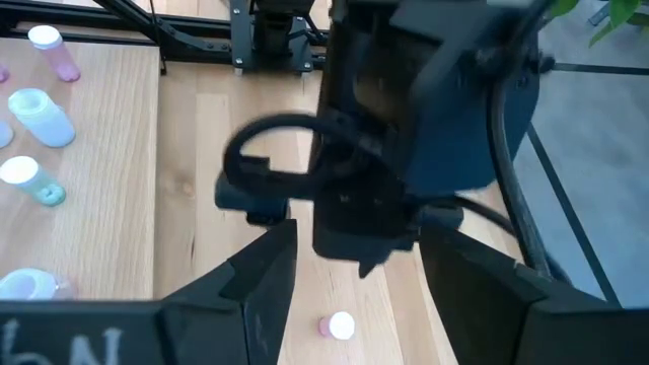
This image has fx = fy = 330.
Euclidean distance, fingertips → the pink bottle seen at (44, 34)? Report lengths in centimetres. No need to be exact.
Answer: 43 centimetres.
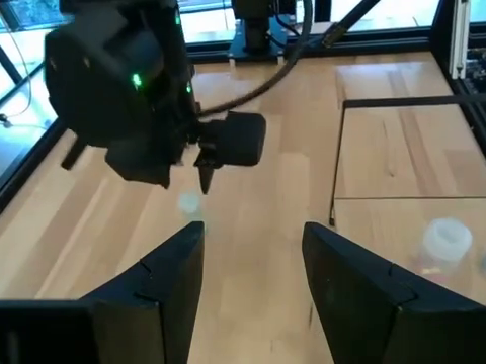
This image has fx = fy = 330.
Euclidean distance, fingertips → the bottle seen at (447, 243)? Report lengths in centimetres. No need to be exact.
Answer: 24 centimetres.
